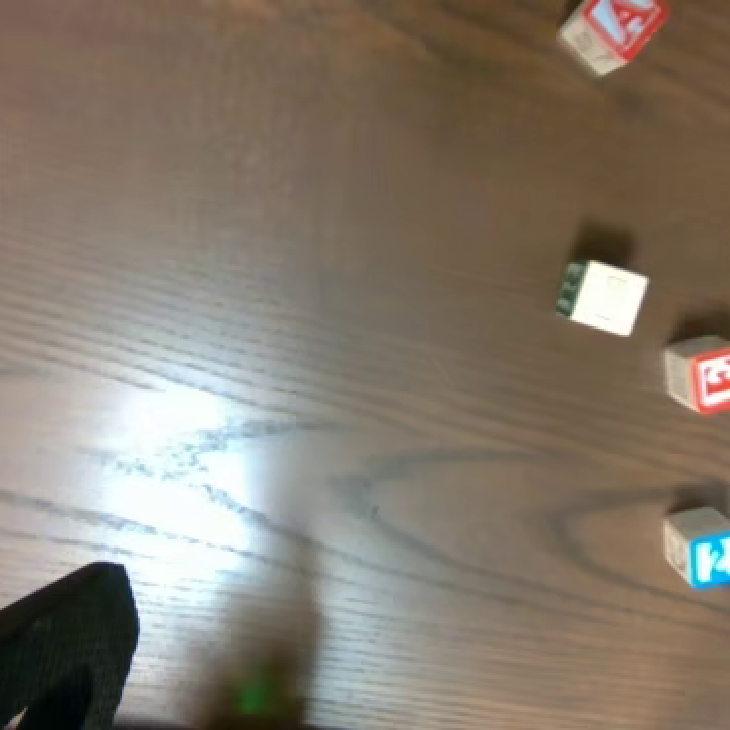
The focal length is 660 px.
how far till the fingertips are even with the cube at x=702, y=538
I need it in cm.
20.2 cm.
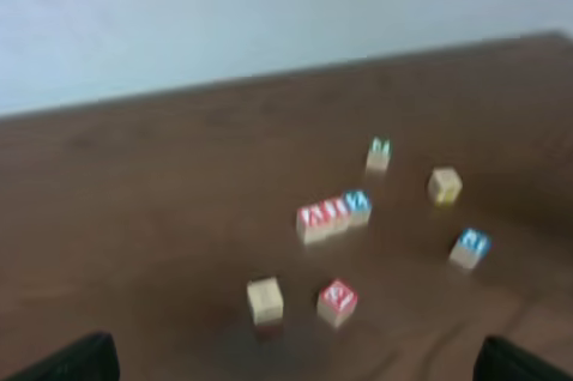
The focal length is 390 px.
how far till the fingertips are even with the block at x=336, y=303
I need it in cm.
23.7 cm.
